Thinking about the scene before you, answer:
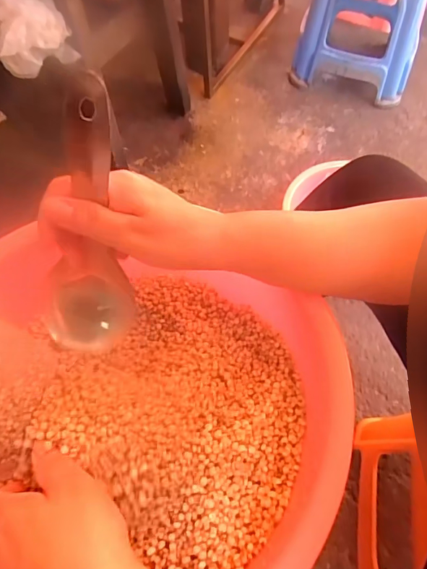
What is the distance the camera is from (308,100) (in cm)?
122.2

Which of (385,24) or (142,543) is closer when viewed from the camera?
(142,543)

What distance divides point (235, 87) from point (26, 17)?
67.4 cm

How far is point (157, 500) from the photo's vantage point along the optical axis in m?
0.311

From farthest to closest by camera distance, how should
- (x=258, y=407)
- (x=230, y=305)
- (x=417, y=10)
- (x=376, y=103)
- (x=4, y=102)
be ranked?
(x=4, y=102), (x=376, y=103), (x=417, y=10), (x=230, y=305), (x=258, y=407)

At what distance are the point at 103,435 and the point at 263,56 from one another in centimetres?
136.4

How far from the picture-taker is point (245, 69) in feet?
4.150

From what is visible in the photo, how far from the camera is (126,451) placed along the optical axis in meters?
0.306

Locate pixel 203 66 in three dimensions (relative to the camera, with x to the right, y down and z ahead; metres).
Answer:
(-0.030, -0.738, 1.374)

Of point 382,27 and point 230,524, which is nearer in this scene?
point 230,524

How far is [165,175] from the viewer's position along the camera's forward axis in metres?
1.053

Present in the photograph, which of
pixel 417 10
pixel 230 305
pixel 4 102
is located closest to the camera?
pixel 230 305

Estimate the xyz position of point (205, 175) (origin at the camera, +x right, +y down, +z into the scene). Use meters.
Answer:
(-0.016, -0.284, 1.074)

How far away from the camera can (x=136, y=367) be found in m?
0.392

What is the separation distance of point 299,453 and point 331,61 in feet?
3.721

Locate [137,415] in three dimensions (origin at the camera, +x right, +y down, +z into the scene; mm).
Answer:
(-52, 92, 317)

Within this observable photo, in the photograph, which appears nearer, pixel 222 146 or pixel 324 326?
pixel 324 326

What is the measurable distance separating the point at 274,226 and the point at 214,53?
3.839ft

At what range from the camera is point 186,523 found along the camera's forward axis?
310 millimetres

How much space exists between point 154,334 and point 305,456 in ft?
0.589

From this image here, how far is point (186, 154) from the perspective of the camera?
1100mm

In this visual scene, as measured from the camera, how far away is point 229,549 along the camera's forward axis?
0.298 metres

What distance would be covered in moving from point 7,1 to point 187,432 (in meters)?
0.713
